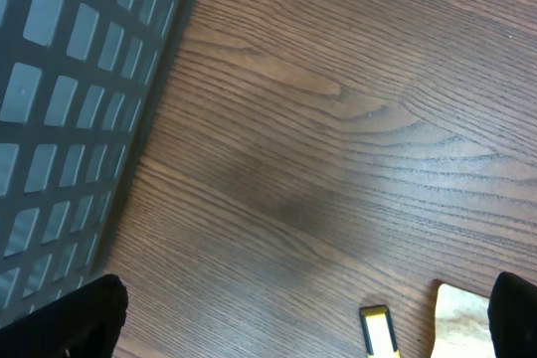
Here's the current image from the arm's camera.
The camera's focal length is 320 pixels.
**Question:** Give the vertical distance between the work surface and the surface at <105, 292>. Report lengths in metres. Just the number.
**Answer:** 0.194

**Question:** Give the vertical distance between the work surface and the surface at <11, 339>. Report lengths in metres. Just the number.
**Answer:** 0.216

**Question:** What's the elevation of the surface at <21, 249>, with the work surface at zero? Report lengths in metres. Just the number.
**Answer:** 0.115

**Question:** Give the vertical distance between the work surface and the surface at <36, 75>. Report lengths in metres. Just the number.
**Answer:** 0.138

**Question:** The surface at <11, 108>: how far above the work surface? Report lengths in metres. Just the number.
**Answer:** 0.146

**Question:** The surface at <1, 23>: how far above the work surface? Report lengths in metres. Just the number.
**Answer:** 0.160

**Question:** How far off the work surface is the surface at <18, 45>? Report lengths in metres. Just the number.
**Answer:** 0.150

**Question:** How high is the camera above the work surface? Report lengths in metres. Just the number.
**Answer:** 0.272

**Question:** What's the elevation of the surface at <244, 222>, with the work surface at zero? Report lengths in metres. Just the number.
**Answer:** 0.000

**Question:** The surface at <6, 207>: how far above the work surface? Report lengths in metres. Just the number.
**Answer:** 0.133

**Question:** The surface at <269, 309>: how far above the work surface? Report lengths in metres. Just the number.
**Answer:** 0.000

